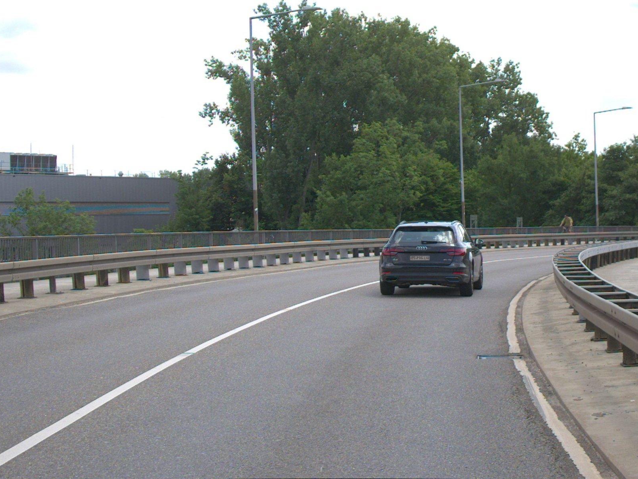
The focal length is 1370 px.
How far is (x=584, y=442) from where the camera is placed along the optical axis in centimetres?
928

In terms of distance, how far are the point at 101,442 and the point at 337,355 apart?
5.92m

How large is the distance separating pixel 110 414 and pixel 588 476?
4.03 metres

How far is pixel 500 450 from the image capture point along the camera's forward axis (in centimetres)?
926

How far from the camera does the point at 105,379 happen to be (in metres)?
12.7

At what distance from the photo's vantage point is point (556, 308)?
69.9 ft

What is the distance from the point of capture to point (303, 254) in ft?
141

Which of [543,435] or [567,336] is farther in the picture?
[567,336]

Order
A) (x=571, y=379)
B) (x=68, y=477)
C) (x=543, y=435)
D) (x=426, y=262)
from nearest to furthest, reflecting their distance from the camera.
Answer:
(x=68, y=477), (x=543, y=435), (x=571, y=379), (x=426, y=262)

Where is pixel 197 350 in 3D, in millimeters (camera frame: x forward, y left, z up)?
(15514, 1382, -1249)

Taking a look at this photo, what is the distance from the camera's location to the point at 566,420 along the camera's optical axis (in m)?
10.2

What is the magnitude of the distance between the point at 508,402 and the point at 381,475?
11.8 feet

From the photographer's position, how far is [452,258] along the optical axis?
24.9 m

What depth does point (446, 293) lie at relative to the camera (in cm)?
2686

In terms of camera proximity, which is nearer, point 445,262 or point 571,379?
point 571,379

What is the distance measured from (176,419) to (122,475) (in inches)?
87.9

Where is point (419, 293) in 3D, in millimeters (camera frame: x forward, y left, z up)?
(26869, -1971, -1056)

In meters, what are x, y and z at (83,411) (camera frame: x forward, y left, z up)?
(10.69, 1.84, -1.33)

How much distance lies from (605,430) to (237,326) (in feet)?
31.8

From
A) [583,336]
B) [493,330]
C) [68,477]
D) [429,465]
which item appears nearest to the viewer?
[68,477]

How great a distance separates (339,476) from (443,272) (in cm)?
1674

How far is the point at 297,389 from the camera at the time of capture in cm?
1219

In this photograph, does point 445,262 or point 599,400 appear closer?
point 599,400
